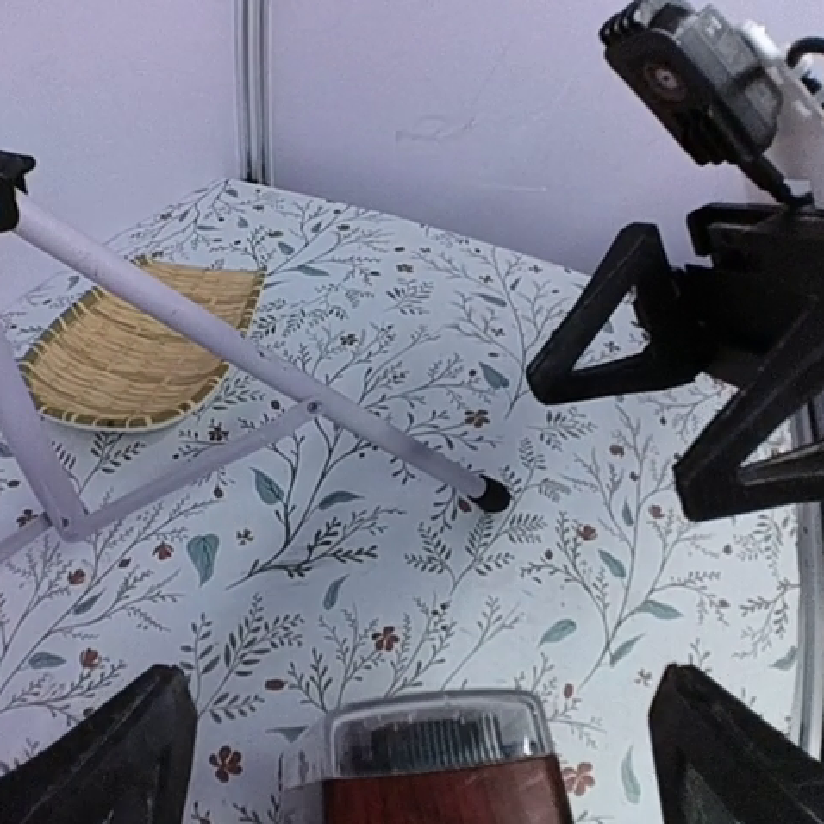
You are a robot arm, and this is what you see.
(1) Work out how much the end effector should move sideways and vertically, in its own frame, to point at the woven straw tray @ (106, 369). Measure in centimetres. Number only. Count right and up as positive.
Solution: -24.2, -6.1
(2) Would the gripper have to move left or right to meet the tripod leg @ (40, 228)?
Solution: left
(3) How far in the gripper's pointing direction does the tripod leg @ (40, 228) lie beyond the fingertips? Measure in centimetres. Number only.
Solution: 10.7
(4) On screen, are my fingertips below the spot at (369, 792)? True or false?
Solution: False.
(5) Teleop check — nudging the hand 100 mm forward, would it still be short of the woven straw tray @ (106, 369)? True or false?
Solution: True.
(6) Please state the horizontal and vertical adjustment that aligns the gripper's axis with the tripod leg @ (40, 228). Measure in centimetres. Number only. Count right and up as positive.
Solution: -12.7, 7.1
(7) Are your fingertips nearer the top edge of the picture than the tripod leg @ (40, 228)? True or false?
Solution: False.
